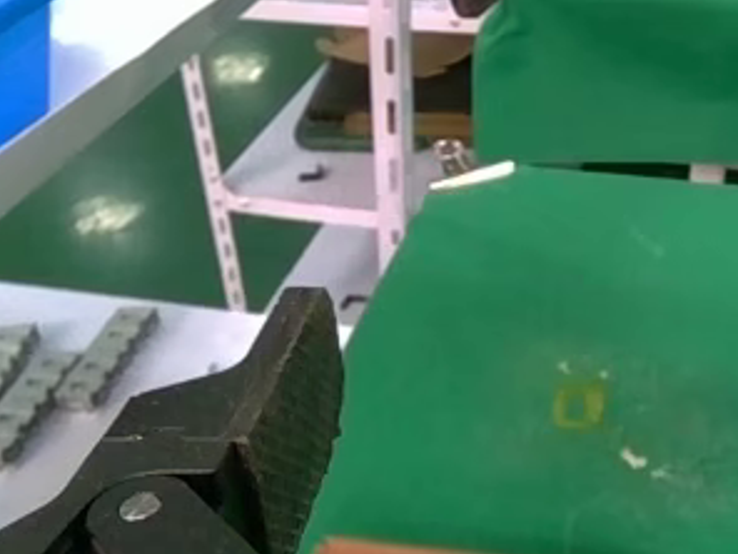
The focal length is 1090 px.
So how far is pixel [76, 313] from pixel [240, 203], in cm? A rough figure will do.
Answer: That's roughly 88 cm.
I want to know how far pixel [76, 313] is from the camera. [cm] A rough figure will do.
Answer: Around 100 cm.
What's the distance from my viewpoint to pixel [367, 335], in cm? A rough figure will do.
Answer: Roughly 77 cm from the viewpoint.
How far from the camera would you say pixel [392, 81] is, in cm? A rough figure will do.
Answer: 86 cm or so.
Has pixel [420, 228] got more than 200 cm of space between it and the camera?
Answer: no
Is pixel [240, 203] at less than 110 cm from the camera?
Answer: no
